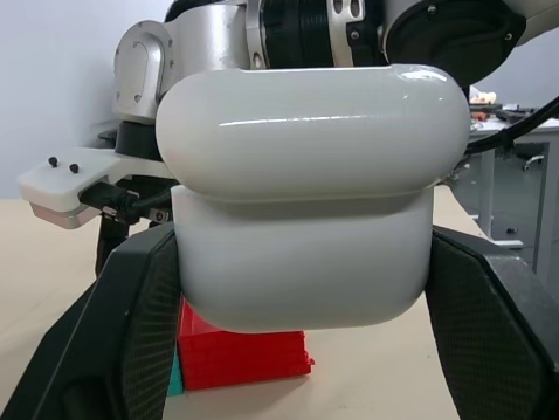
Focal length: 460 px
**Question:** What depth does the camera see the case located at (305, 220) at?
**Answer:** 8.3 centimetres

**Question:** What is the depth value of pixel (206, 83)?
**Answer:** 8.0 centimetres

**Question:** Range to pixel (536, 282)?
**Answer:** 6.9 centimetres

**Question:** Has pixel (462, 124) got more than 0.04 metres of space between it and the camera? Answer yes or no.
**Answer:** yes

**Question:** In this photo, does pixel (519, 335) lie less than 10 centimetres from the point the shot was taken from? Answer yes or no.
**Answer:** yes

